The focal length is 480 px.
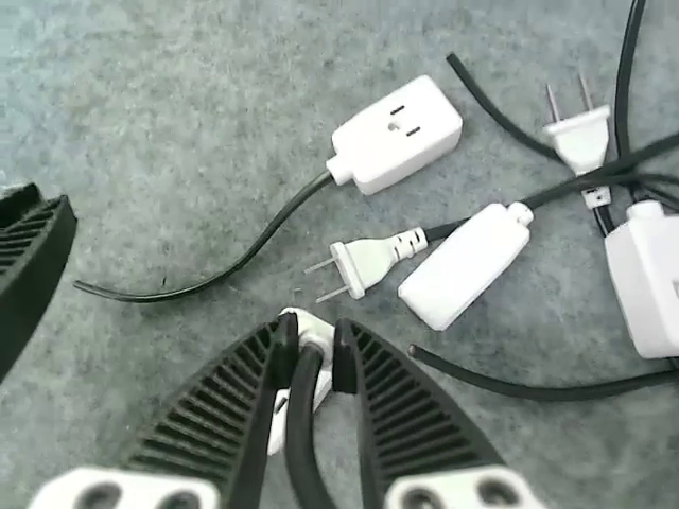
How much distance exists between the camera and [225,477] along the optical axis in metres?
0.079

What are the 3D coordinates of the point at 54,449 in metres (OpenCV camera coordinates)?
(-0.122, 0.080, 0.197)

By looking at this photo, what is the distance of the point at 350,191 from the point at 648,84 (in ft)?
0.460

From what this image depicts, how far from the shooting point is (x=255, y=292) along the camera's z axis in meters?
0.206

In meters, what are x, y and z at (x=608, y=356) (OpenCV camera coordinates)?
(0.099, 0.039, 0.184)

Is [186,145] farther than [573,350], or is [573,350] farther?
[186,145]

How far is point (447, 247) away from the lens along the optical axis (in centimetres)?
17.4

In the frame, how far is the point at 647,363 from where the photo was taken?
18.2 cm

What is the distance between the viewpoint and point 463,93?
0.721ft

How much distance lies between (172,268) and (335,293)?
2.95 inches

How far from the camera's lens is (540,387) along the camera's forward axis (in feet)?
0.603

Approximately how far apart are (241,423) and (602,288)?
0.520ft

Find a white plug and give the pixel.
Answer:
[315, 325]

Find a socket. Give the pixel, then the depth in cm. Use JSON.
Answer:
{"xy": [397, 133], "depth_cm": 19.6}

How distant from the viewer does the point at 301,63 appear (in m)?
0.232

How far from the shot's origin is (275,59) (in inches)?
9.22

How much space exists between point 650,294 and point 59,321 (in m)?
0.237
